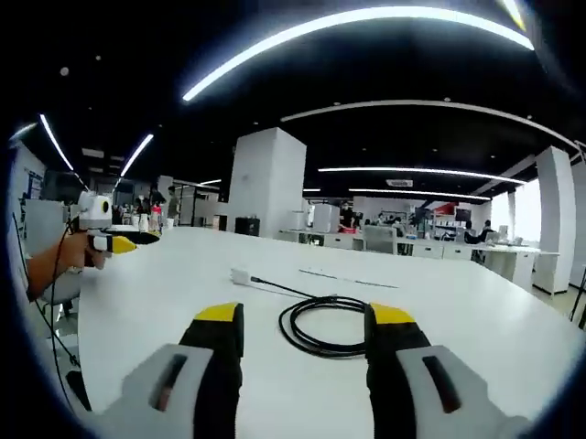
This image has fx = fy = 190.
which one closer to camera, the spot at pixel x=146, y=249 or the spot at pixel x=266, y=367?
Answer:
spot at pixel x=266, y=367
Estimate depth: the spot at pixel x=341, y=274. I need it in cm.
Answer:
55.6
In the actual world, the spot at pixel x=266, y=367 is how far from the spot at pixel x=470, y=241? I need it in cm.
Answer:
345.3
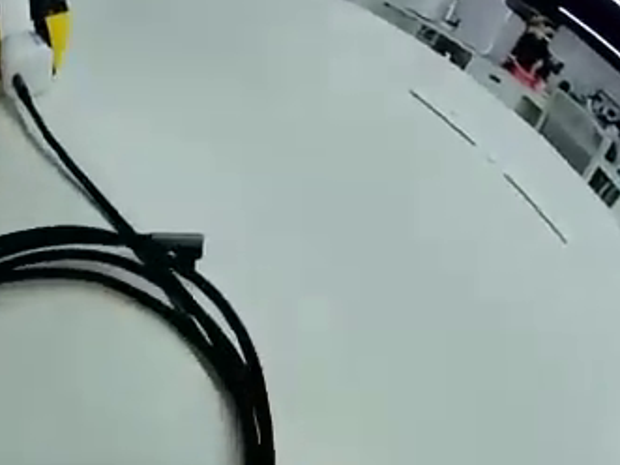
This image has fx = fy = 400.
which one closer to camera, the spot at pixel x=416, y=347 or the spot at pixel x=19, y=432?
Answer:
spot at pixel x=19, y=432
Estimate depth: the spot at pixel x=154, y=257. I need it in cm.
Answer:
15.4
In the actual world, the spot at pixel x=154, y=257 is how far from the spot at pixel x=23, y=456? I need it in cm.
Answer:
9.4
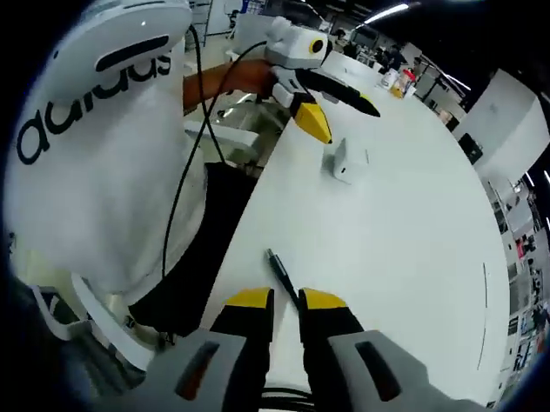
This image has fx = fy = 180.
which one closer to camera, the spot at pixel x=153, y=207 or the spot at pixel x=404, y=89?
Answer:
spot at pixel x=153, y=207
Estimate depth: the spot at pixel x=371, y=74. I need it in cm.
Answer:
85.9
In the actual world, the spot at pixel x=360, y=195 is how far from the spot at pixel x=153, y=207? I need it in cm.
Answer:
28.6
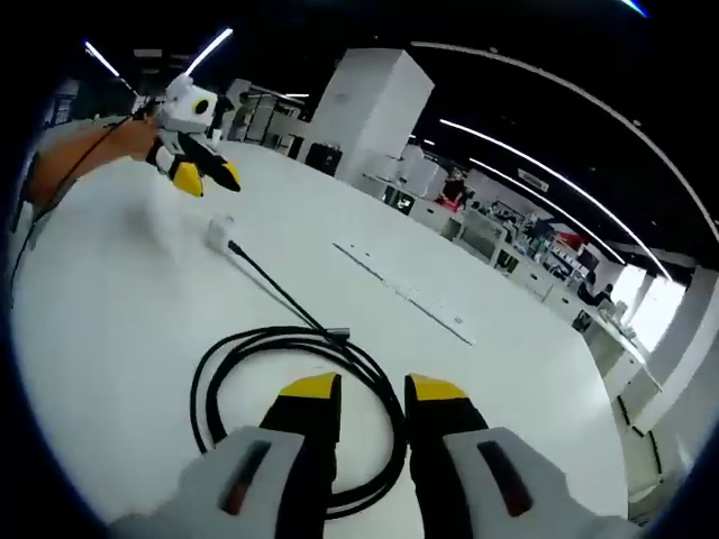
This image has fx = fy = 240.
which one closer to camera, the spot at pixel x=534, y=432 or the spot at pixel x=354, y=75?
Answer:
spot at pixel x=534, y=432
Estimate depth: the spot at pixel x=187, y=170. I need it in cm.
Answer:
17.3
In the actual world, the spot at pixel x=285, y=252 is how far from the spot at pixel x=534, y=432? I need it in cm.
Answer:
43.0
